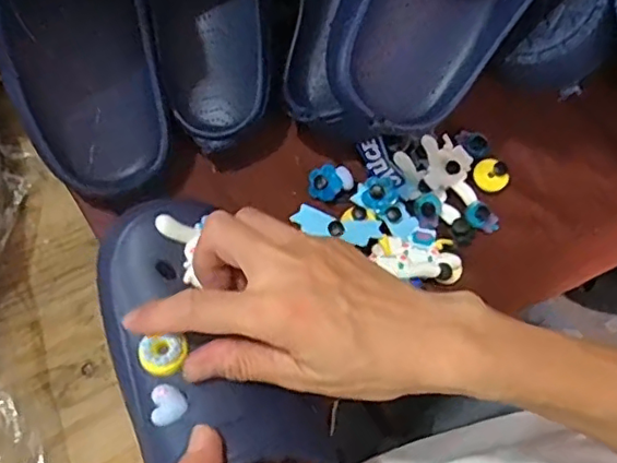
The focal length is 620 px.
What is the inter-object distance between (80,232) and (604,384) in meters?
0.34

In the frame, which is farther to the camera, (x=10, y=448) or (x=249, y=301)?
(x=10, y=448)

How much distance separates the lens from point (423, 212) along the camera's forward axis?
1.413 ft

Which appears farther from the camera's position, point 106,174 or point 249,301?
point 106,174

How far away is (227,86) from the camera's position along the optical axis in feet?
1.43

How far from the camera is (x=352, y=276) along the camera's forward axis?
11.65 inches

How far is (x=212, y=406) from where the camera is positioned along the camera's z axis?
0.30m

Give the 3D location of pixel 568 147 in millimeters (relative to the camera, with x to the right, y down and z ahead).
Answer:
(191, -61, 449)

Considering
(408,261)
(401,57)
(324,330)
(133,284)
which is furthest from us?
(408,261)

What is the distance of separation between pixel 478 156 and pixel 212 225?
0.23 m

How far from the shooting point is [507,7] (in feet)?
1.21

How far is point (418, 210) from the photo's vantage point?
431 millimetres

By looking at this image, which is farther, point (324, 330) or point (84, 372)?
point (84, 372)

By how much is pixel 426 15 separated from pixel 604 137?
178 mm

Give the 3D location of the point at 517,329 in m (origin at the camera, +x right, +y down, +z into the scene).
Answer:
(0.102, 0.048, 0.300)

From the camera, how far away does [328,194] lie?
0.43 meters

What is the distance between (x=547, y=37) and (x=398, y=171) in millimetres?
130

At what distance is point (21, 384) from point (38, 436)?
0.114 ft

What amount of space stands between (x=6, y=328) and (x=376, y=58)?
29.4 centimetres

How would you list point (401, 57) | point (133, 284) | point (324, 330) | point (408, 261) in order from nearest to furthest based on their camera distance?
1. point (324, 330)
2. point (133, 284)
3. point (401, 57)
4. point (408, 261)

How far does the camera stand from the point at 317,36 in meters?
0.44

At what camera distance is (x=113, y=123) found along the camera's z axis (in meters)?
0.41

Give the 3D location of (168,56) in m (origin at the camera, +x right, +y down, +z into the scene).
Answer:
(-0.095, -0.119, 0.423)
